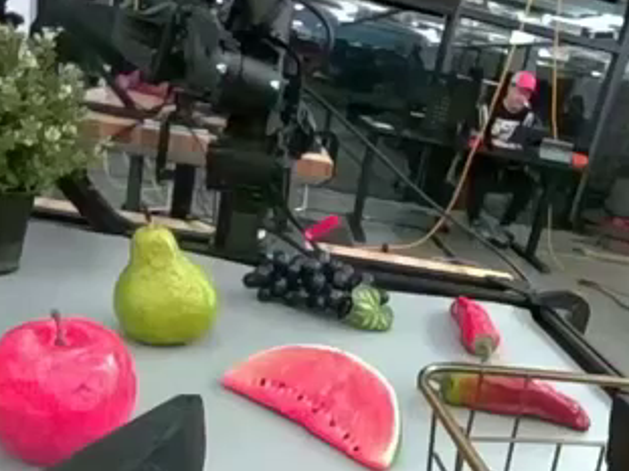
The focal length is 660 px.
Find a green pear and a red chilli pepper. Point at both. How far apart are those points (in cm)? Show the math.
Green pear: pixel (166, 298), depth ≈ 50.1 cm
Red chilli pepper: pixel (490, 393), depth ≈ 52.5 cm
Offset across the image ≈ 26.1 cm
Depth offset = 52.5 - 50.1 = 2.4 cm
Straight-line distance = √(offset across the image² + depth offset²) = √(26.1² + 2.4²) = 26.2 cm
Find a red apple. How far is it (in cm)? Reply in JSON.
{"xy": [59, 383], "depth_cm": 33.4}
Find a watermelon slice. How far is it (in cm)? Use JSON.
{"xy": [306, 381], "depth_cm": 46.9}
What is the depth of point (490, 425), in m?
0.515
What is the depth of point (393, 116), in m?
4.541
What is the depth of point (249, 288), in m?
0.683
